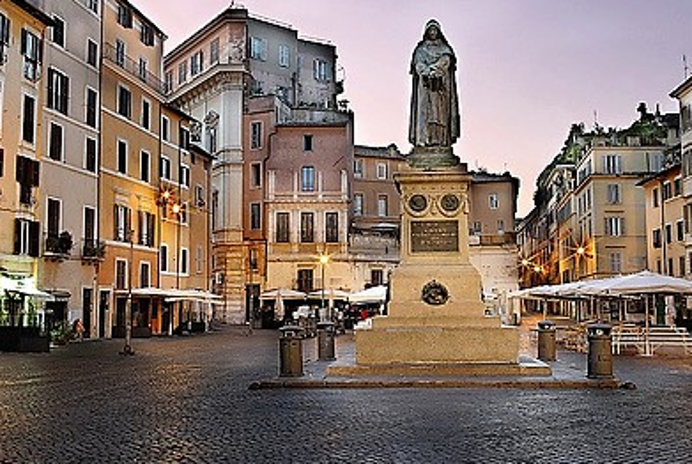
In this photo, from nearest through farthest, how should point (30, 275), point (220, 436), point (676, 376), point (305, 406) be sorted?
point (220, 436)
point (305, 406)
point (676, 376)
point (30, 275)

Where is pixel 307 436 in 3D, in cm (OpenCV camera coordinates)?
(-45, 238, 1015)

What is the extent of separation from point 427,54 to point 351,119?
176ft

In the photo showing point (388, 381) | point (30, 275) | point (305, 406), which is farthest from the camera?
point (30, 275)

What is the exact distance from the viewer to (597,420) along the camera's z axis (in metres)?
11.4

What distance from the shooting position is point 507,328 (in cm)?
1718

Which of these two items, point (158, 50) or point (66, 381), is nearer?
point (66, 381)

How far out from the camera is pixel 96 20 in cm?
4679

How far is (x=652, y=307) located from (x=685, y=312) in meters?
7.04

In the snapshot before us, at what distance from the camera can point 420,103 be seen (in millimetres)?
18958

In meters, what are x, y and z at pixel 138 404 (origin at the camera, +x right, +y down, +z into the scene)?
(-3.34, 2.79, 14.10)

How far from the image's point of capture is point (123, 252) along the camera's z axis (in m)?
48.6

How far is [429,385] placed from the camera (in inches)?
603

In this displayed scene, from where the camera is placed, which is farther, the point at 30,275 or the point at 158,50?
the point at 158,50

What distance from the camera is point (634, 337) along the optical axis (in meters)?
28.3

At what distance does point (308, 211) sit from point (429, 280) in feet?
167

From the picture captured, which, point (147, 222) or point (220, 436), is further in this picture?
point (147, 222)

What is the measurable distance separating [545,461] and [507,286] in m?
71.2

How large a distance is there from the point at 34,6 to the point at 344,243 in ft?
107

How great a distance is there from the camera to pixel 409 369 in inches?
658

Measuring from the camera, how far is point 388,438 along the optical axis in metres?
9.87

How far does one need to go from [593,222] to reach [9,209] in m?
54.6

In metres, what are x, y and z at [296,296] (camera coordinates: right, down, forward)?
(-3.35, 4.38, 59.01)
